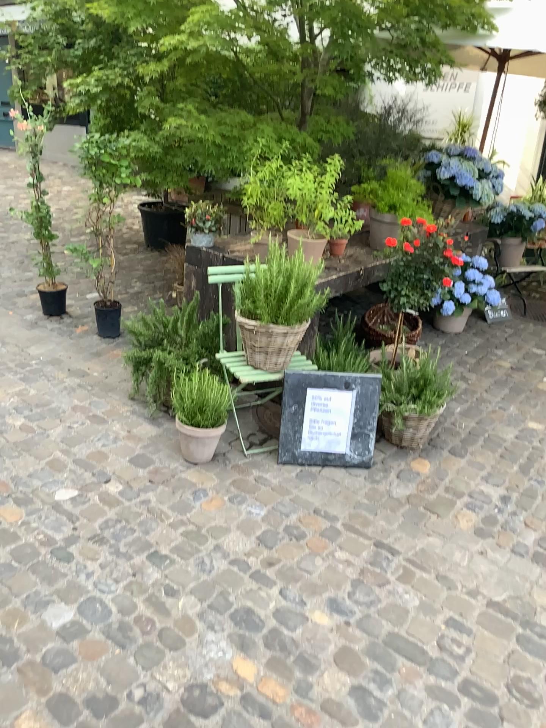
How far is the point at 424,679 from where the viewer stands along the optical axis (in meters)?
1.77

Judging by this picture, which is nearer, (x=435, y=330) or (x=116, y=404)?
(x=116, y=404)

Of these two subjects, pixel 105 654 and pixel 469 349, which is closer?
pixel 105 654

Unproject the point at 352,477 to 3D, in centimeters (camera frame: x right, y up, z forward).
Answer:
(37, -56, 277)

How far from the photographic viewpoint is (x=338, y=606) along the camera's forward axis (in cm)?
200

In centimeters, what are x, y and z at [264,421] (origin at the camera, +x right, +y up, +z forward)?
(-4, -33, 306)

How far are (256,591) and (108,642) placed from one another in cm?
50

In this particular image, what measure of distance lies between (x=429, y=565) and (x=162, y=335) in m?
1.78

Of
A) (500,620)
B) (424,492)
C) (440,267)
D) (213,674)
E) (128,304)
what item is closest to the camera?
(213,674)

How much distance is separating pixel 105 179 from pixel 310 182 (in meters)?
1.51

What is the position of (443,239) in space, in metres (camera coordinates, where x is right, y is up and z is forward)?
(0.85, 0.58, 2.99)

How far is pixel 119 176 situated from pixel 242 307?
1582 mm

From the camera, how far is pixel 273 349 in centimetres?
279

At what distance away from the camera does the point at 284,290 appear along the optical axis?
2.69 m

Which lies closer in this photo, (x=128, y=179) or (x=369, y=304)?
(x=128, y=179)

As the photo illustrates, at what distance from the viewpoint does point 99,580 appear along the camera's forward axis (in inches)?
78.9

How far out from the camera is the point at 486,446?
10.2ft

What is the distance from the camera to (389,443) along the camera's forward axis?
120 inches

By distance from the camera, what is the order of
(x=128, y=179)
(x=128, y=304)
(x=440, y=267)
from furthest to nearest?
(x=128, y=304)
(x=128, y=179)
(x=440, y=267)

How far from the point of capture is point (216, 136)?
11.8 ft

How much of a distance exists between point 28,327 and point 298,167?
213cm

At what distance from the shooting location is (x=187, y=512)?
2383mm

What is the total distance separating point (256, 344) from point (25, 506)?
1.19 meters
